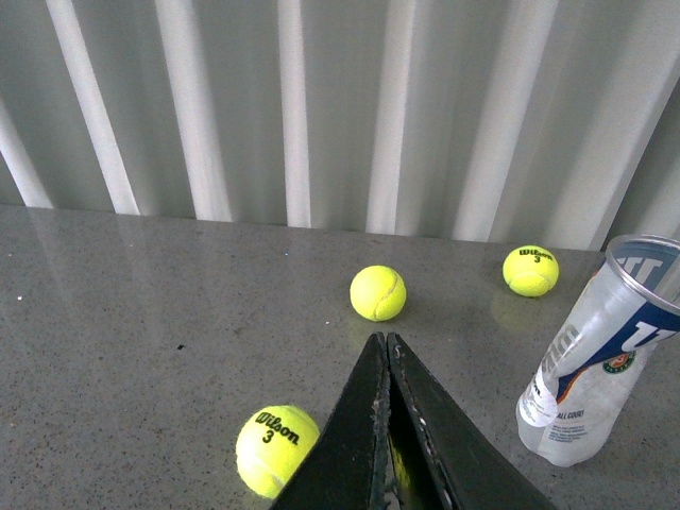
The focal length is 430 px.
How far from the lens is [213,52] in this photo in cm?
55.4

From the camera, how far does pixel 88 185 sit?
71.8 cm

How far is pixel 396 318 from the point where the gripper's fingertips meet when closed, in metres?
0.429

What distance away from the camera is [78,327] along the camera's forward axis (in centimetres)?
48.3

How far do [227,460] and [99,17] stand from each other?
1.839 ft

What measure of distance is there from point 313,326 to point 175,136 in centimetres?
37.0

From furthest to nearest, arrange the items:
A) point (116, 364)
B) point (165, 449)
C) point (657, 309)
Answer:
point (116, 364)
point (165, 449)
point (657, 309)

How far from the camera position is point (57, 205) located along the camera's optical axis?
2.420ft

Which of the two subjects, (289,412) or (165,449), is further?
(165,449)

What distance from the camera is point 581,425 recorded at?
1.122 feet

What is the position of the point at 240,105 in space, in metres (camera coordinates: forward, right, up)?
(0.606, -0.142, 0.223)

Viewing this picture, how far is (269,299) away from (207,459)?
0.723 feet

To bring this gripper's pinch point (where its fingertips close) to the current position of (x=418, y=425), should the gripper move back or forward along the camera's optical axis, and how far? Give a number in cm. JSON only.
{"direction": "back", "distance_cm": 3.2}

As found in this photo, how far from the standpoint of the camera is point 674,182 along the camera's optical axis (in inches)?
24.01

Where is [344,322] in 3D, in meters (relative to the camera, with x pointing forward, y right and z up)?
(0.512, 0.006, -0.073)

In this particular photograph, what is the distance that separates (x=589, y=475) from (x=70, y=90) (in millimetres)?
783

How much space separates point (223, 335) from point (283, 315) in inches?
2.94

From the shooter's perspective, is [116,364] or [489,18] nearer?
[116,364]

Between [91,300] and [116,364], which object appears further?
[91,300]

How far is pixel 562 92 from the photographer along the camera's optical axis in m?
0.562

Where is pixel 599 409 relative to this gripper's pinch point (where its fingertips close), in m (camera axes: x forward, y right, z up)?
(0.233, 0.198, -0.097)

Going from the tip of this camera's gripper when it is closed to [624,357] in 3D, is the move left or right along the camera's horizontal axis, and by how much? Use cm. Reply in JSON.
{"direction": "right", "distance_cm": 19.6}

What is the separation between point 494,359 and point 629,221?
38.4 centimetres

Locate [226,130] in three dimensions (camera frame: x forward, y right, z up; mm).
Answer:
(618, -165, 192)

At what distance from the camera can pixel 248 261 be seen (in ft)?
2.000

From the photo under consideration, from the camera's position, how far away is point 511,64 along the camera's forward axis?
1.758 feet

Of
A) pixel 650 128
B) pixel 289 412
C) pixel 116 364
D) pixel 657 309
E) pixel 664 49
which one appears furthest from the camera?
pixel 650 128
